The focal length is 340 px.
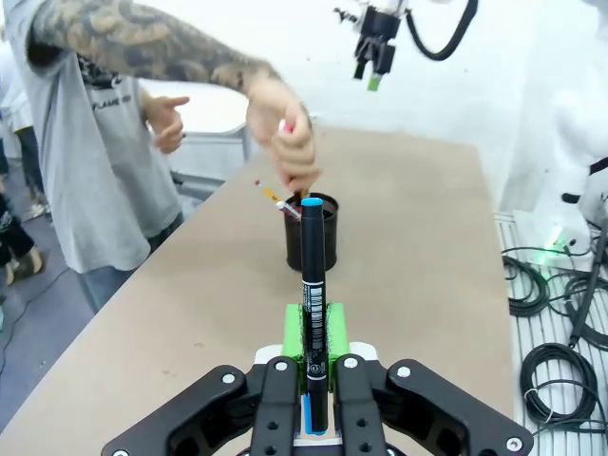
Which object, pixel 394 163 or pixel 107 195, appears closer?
pixel 107 195

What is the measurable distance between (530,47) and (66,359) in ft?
6.702

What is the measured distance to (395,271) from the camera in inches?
20.11

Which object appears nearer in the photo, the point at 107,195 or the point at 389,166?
the point at 107,195

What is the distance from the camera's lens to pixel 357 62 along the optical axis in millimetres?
680

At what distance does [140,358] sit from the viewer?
1.290 ft

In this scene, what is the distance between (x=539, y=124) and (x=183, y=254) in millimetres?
1814

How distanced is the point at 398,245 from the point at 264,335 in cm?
27.1

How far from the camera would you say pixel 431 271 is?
1.656ft

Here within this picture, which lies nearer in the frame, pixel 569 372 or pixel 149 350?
pixel 149 350

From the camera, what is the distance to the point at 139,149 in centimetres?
58.6

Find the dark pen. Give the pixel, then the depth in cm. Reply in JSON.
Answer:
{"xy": [314, 314], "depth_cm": 12.2}

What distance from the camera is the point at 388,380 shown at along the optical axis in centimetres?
9.5

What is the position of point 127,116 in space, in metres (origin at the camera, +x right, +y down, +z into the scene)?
(-0.319, -0.212, 0.545)

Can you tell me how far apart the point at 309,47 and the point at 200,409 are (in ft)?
6.536

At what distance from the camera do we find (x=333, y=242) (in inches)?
19.99

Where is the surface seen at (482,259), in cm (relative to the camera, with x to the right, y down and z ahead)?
(29.5, 4.4, 51.7)

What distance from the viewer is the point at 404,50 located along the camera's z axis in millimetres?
1577
